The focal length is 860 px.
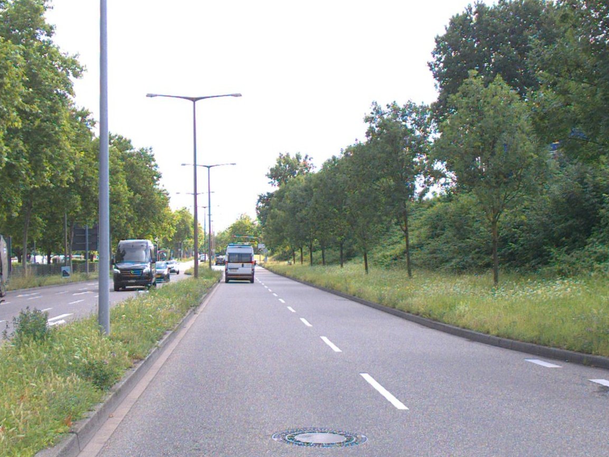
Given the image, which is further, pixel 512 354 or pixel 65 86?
pixel 65 86

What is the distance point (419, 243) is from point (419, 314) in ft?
135

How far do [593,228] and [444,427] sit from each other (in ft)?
80.0

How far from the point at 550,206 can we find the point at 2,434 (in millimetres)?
30234

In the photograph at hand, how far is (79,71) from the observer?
4669cm

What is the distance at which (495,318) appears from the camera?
1895 cm

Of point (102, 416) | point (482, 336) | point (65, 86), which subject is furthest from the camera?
point (65, 86)

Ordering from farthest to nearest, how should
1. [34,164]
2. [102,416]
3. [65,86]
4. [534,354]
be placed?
[65,86] > [34,164] > [534,354] > [102,416]

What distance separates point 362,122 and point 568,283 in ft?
74.2

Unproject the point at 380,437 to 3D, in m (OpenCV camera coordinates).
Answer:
(0.69, 1.80, 7.70)

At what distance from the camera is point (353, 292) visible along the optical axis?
37060 mm

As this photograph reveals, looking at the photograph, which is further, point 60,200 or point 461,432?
point 60,200

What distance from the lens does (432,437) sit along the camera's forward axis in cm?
764

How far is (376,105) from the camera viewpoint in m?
46.3

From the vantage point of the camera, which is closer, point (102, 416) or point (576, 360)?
point (102, 416)

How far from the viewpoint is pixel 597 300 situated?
21425 millimetres

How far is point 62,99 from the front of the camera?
44326 mm

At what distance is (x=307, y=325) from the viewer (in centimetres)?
2079

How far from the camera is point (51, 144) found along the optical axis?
43600mm

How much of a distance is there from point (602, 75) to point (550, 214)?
1934 centimetres

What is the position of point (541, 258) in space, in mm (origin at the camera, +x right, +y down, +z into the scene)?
(9596, 1180, 34794)

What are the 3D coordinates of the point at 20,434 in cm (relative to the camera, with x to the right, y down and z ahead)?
(-218, 151, 649)

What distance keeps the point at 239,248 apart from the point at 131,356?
1915 inches
